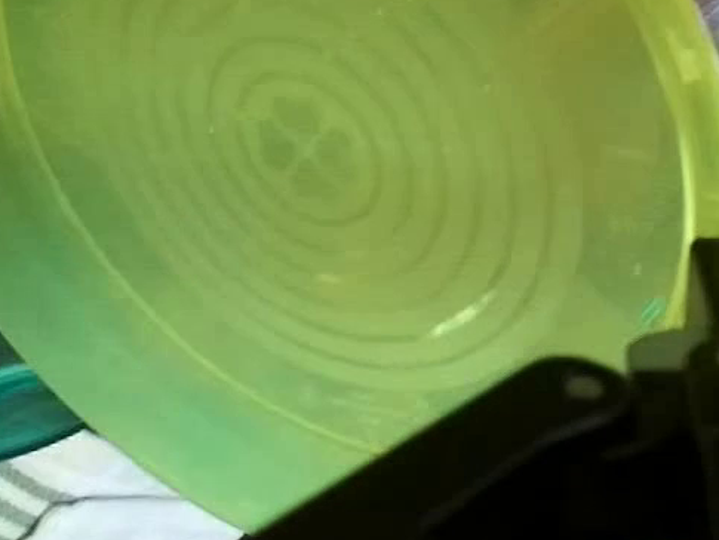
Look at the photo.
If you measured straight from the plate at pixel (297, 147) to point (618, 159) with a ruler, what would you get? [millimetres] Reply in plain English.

The direct distance between the plate at pixel (297, 147) and point (618, 159) works out to 67 millimetres.

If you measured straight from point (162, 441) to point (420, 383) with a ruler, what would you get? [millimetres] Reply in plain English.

The direct distance between point (162, 441) and point (420, 383) works out to 64 millimetres.

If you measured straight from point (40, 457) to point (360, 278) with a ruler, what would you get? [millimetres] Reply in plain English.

The direct distance between point (40, 457) and point (360, 278) works out to 255 millimetres.

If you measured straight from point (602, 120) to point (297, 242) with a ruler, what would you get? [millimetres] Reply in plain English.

The direct distance between point (602, 120) and point (297, 242) works out to 76 millimetres.

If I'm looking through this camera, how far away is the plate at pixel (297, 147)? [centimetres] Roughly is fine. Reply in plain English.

The depth of the plate at pixel (297, 147) is 22 centimetres.

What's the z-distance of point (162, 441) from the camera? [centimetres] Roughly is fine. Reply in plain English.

The camera is separated from point (162, 441) by 26 centimetres.

